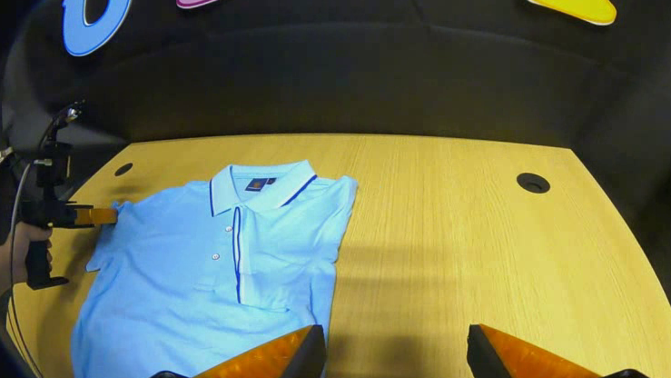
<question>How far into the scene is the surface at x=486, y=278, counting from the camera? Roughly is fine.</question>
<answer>241 millimeters.</answer>
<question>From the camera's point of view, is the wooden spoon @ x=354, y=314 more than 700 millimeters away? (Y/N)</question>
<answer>No wooden spoon in view, so I can't say.</answer>
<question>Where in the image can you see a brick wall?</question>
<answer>I can't spot any brick wall.</answer>
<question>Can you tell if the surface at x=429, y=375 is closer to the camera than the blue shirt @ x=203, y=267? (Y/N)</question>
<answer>Y.</answer>
